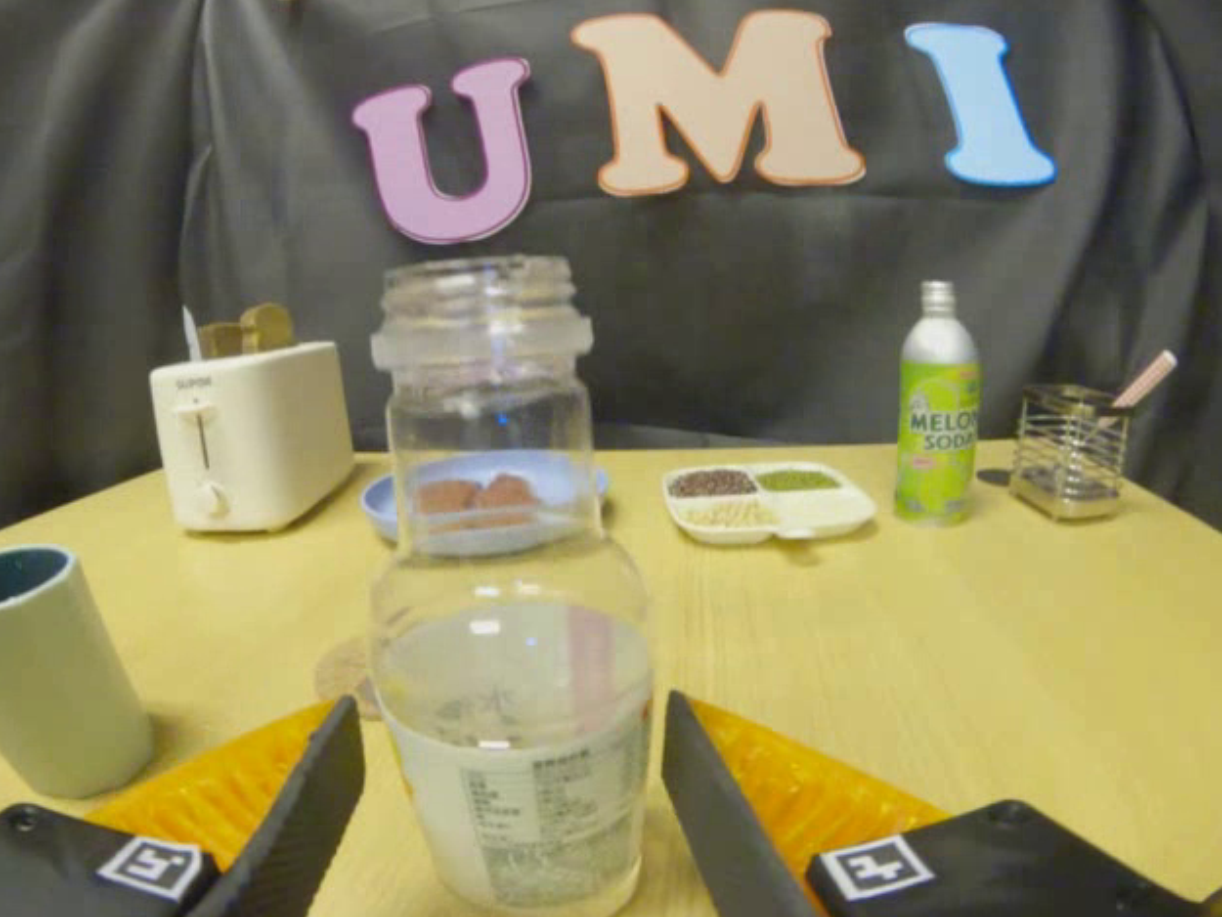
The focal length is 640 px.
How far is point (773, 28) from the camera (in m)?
0.62
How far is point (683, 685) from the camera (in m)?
0.28
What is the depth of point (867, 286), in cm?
68.5
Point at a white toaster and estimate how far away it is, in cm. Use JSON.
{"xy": [257, 450], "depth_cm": 49.3}
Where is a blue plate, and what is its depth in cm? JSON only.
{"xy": [544, 470], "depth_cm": 11.1}
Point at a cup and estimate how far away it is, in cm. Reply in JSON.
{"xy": [4, 607], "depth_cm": 16.1}
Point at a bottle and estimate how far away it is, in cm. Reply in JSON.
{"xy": [509, 655], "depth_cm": 10.9}
